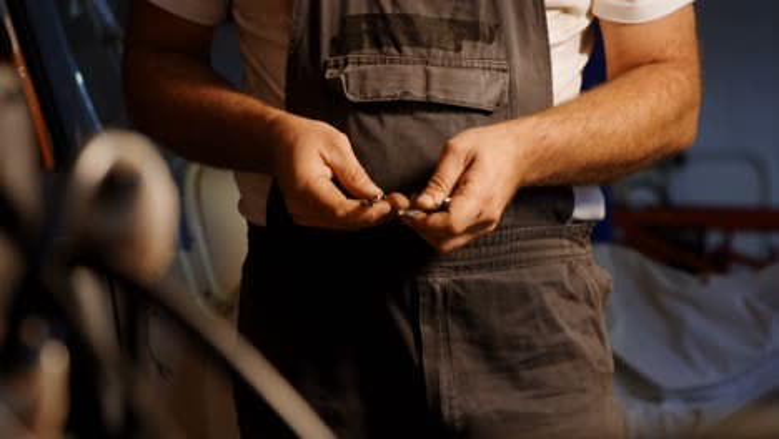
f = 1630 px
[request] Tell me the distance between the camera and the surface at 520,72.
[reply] 1.55 metres
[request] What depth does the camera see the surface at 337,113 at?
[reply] 1.53 metres
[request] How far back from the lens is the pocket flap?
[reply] 1.52 metres
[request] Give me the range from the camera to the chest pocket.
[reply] 1.52 metres
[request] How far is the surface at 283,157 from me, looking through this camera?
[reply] 1.45 metres
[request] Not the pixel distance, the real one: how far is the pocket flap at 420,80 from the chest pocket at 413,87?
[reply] 0.01 metres
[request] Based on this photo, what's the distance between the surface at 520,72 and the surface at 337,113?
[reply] 0.18 metres
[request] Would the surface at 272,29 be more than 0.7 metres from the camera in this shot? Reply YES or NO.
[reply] YES
